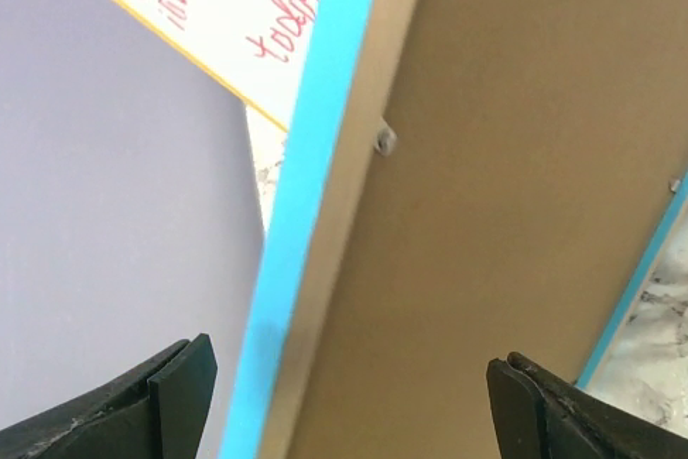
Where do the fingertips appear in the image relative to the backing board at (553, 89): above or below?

The fingertips appear below the backing board at (553, 89) in the image.

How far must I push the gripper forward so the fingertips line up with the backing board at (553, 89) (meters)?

Around 0.126m to go.

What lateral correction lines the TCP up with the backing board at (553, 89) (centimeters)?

8.0cm right, roughly.

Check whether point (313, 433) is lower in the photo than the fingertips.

Yes.

